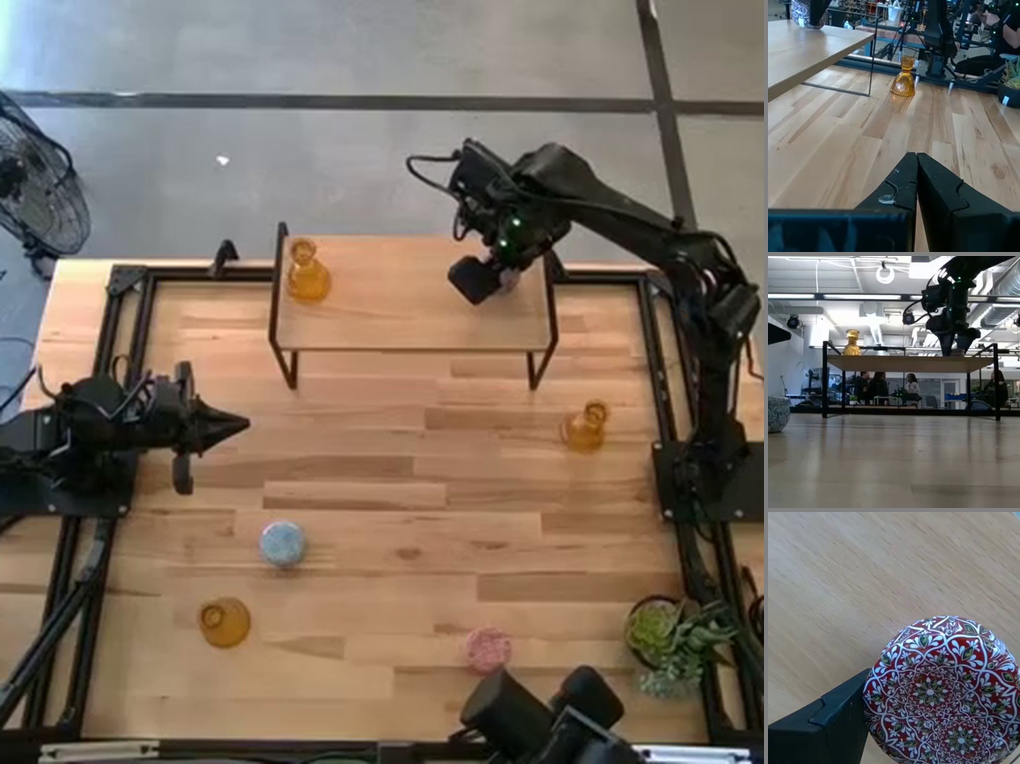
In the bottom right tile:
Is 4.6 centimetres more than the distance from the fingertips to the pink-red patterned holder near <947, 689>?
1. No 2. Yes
2
